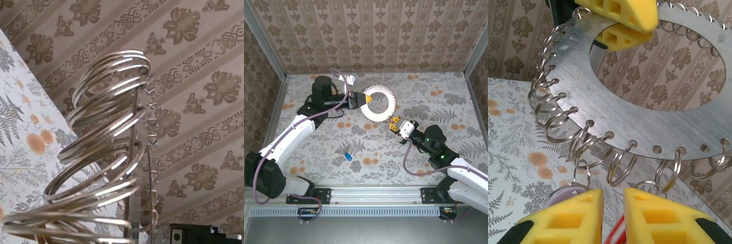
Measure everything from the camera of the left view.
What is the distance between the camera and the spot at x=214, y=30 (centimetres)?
66.6 cm.
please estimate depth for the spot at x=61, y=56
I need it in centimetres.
76.0 cm.
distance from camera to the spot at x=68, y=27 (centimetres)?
73.9 cm.
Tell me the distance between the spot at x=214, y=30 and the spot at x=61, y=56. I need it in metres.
0.316 m.
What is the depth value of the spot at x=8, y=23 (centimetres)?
77.5 cm.
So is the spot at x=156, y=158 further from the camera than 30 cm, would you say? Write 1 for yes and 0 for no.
1
